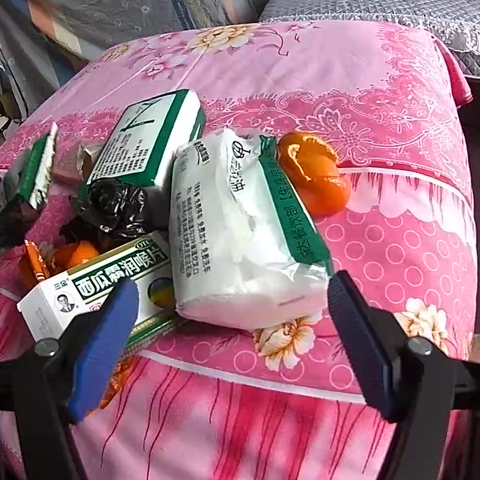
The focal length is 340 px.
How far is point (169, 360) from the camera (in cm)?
20.2
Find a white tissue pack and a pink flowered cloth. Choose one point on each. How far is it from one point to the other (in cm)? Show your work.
White tissue pack: at (252, 263), depth ~ 16.8 cm
Pink flowered cloth: at (227, 430), depth ~ 15.9 cm
Difference in the image plane ~ 10.2 cm
Depth difference = 16.8 - 15.9 = 0.9 cm
Total distance = sqrt(difference in the image plane**2 + depth difference**2) = sqrt(10.2**2 + 0.9**2) = 10.2 cm
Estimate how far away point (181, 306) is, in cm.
17.1
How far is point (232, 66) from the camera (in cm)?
47.7
